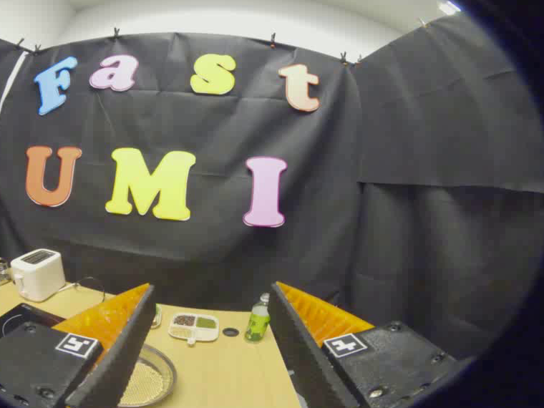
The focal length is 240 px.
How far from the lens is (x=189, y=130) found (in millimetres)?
856

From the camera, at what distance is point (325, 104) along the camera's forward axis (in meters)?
0.963

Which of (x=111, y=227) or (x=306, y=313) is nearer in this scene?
(x=306, y=313)

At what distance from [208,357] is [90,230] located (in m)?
0.740

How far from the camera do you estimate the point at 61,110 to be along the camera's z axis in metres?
0.629

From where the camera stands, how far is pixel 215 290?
90.7 centimetres

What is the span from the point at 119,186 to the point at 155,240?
0.301 meters

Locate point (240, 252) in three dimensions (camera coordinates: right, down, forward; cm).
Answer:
(-12.2, 22.6, 92.5)

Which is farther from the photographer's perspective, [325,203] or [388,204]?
[325,203]

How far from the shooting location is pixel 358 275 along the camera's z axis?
3.012 ft

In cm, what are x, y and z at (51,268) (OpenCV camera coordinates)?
(-77.5, 28.9, 51.6)

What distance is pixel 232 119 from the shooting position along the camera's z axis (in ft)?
2.933

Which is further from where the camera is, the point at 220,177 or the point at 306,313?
the point at 220,177

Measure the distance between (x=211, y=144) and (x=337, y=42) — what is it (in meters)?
0.979

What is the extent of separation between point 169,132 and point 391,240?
1020 mm

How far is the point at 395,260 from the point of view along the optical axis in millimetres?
777

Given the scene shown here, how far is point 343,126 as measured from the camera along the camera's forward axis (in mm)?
997
